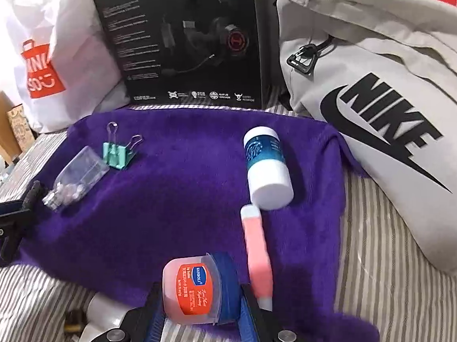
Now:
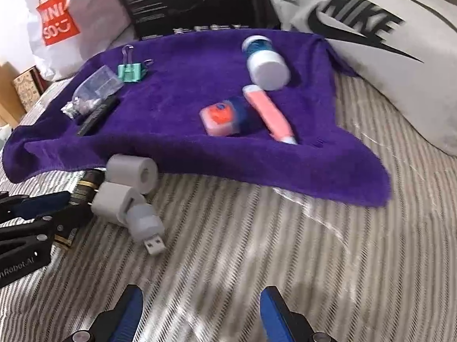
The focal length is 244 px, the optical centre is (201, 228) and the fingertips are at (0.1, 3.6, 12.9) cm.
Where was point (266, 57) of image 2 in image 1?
[270, 174]
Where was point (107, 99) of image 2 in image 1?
[91, 189]
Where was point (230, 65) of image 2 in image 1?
[230, 159]
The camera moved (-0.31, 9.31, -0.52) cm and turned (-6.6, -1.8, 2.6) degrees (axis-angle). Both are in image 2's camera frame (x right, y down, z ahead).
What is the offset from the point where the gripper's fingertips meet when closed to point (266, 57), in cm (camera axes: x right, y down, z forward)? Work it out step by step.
Same point in image 1: (270, 174)
Lens distortion: too large to triangulate
Depth by eye ≈ 17.9 cm
Right of the camera ≈ 6.0 cm
Down from the camera ≈ -15.9 cm
Offset = (right, down, depth) - fingertips = (6.0, -15.9, 17.9) - (0.1, 3.6, 12.9) = (5.9, -19.5, 5.0) cm
Would the fingertips close on that exact spot? no
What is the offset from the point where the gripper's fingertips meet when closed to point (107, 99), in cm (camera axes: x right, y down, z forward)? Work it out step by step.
Same point in image 1: (91, 189)
Lens distortion: too large to triangulate
Depth by eye ≈ 25.0 cm
Right of the camera ≈ -11.5 cm
Down from the camera ≈ -15.7 cm
Offset = (right, down, depth) - fingertips = (-11.5, -15.7, 25.0) - (0.1, 3.6, 12.9) = (-11.6, -19.3, 12.1) cm
Would the fingertips close on that exact spot? no
